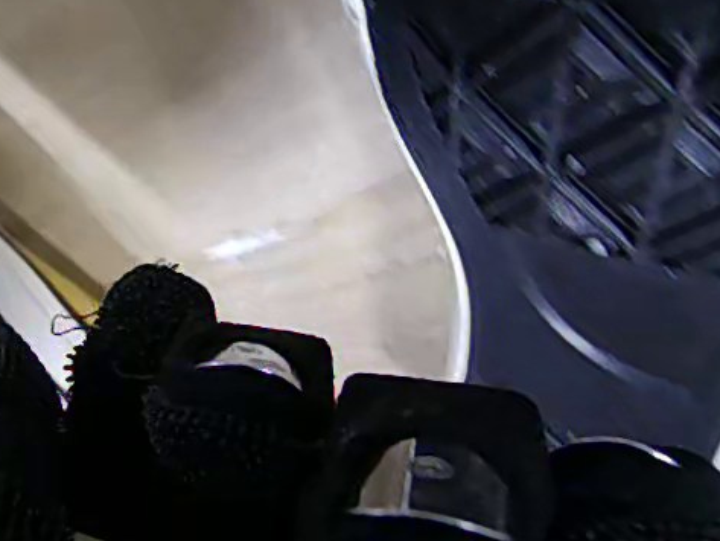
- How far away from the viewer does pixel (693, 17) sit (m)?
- around 0.120 meters
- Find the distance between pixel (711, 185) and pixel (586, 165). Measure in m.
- around 0.018 meters
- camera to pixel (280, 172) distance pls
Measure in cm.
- around 22.4 centimeters
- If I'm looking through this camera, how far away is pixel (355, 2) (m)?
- around 0.140 meters
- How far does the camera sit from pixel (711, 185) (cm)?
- around 13.6 centimeters
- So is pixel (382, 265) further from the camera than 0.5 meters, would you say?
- no
